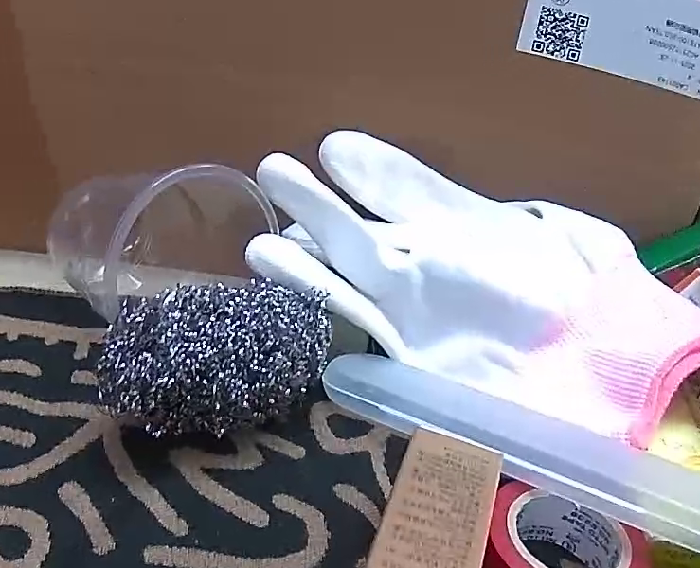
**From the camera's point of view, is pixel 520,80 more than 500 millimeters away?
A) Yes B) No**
B

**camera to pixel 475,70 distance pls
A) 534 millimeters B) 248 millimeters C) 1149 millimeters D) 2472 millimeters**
B

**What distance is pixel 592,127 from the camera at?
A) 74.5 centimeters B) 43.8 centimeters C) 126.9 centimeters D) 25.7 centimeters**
D

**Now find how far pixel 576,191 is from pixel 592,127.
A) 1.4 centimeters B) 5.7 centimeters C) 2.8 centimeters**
C

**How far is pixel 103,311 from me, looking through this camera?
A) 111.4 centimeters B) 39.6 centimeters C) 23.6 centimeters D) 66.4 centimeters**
C

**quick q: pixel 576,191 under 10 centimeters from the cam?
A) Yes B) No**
B

